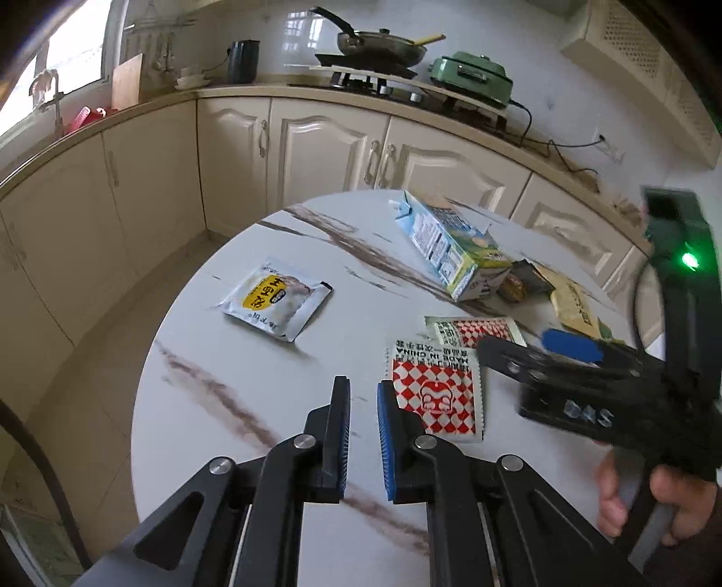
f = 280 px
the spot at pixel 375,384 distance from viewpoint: 18 centimetres.
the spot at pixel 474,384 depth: 18 centimetres.
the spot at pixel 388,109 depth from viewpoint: 61 centimetres.
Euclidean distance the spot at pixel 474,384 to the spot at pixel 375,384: 7 centimetres.
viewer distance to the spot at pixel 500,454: 16 centimetres.
